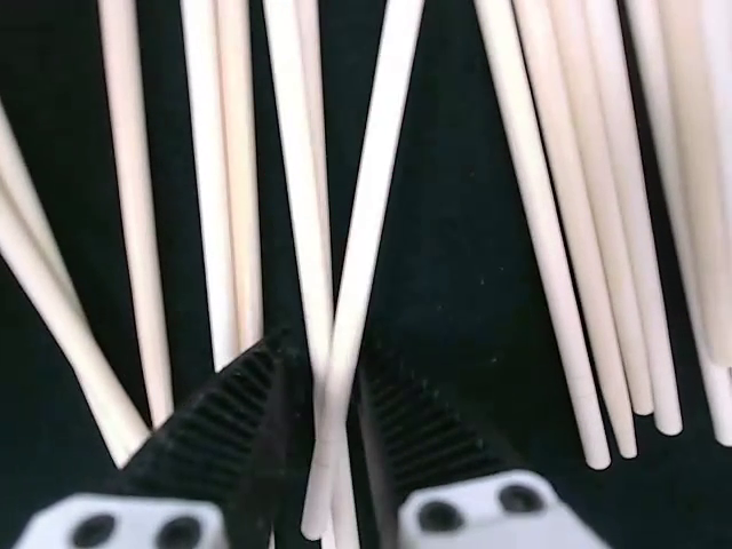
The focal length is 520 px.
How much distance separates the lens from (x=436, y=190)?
107mm

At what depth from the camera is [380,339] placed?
0.118m

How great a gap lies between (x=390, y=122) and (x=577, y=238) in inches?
1.81

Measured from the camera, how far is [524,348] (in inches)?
4.78

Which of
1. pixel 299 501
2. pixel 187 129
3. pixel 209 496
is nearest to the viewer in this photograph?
pixel 209 496

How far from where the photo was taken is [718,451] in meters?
0.135

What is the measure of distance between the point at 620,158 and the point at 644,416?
6.9cm

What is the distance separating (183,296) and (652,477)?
128mm

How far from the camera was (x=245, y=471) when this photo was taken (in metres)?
0.086

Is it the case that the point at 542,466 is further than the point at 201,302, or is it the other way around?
the point at 542,466

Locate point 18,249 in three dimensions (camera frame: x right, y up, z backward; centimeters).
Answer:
(-6.8, 0.4, -10.4)

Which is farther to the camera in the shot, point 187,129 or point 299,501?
point 299,501

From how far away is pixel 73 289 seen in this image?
112 millimetres

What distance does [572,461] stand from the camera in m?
0.135

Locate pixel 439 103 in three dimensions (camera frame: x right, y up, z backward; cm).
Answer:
(1.6, 3.2, -10.1)

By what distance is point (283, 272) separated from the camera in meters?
0.113

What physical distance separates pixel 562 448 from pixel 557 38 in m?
0.097

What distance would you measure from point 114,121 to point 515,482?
0.308 ft

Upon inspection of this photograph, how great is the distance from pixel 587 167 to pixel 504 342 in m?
0.043

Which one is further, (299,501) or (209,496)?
(299,501)

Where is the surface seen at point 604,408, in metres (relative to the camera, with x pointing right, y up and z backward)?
(0.061, -0.035, -0.129)

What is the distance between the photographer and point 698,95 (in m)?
0.094

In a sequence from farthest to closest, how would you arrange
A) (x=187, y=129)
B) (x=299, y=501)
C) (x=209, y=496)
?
(x=299, y=501)
(x=187, y=129)
(x=209, y=496)
